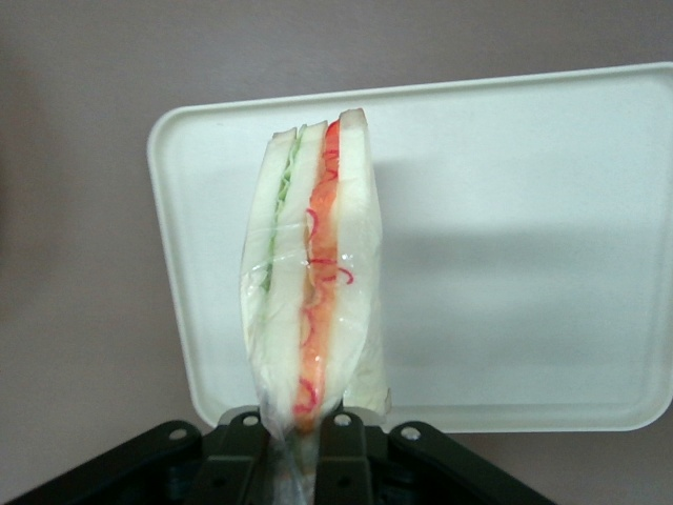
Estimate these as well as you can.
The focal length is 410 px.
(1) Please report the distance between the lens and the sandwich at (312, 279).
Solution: Approx. 5.4 inches.
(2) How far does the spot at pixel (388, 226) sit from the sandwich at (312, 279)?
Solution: Approx. 6.8 inches.
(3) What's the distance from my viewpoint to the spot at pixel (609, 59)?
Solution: Approx. 10.4 inches.
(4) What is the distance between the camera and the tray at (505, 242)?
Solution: Approx. 11.7 inches.
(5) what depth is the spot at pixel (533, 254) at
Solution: Approx. 11.7 inches.
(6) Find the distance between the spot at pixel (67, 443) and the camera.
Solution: Approx. 15.2 inches.
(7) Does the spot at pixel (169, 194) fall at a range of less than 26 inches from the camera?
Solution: Yep.
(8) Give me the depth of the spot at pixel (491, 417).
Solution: Approx. 13.1 inches.
